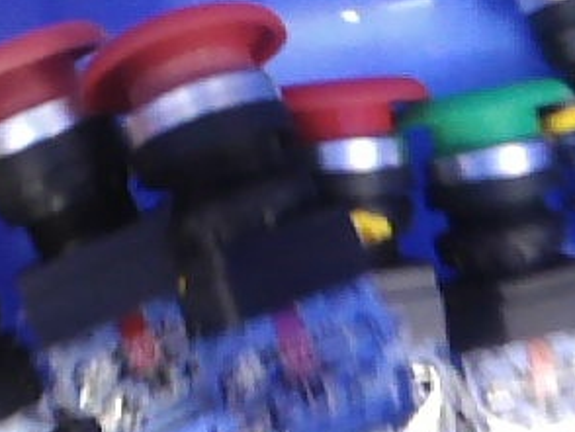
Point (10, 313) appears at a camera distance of 20.1 centimetres.
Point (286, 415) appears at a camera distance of 15.7 centimetres.
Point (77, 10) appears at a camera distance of 21.3 centimetres.
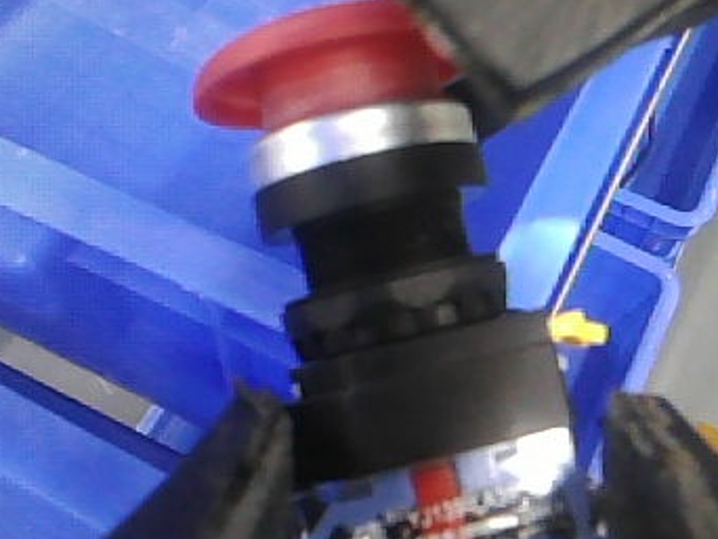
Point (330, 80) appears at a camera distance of 11.8 centimetres.
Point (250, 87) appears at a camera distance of 12.4 centimetres.
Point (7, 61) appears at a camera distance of 45.5 centimetres.
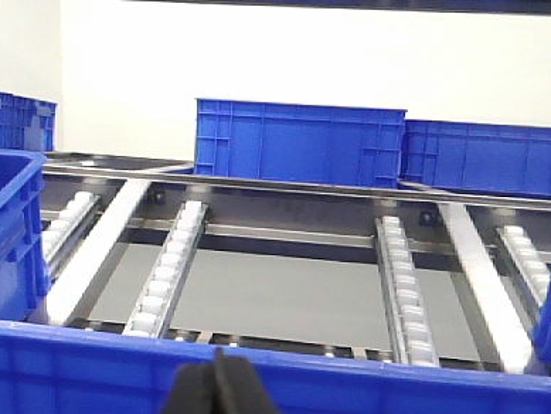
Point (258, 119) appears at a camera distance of 147.7 centimetres.
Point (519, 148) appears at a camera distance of 181.6 centimetres.
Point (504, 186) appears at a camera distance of 182.0 centimetres.
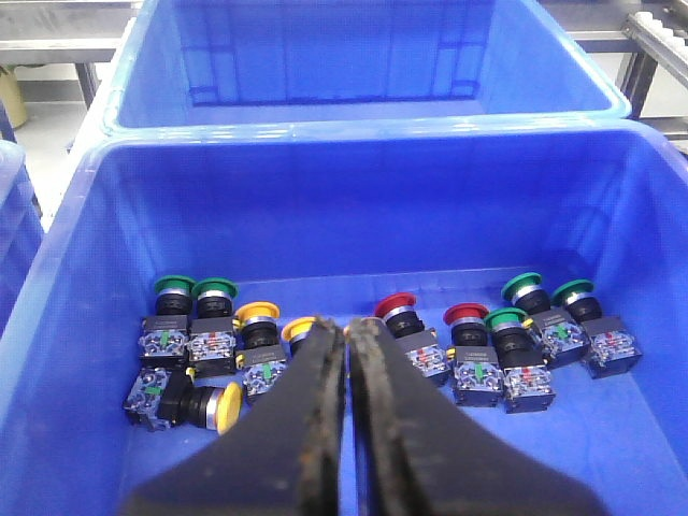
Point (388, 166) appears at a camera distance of 41.3 centimetres.
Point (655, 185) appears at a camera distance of 39.6 centimetres.
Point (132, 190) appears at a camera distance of 40.0 centimetres.
